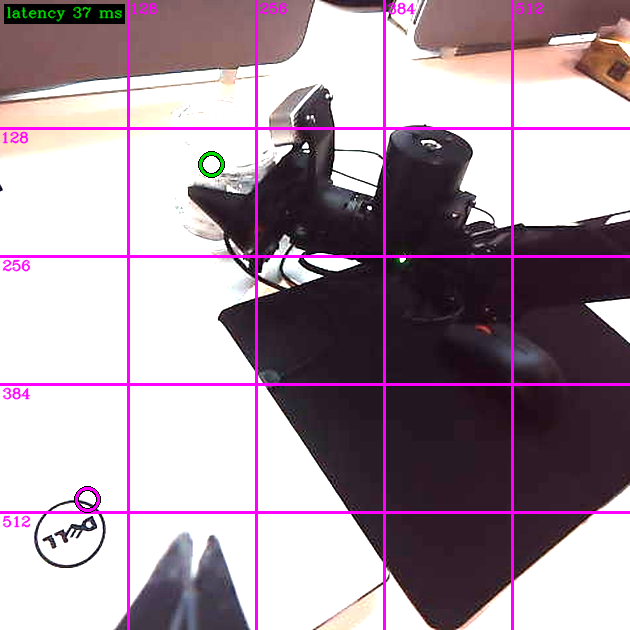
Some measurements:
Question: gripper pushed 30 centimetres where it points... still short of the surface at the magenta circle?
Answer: no

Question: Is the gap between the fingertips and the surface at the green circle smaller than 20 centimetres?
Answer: no

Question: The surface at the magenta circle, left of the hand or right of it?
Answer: left

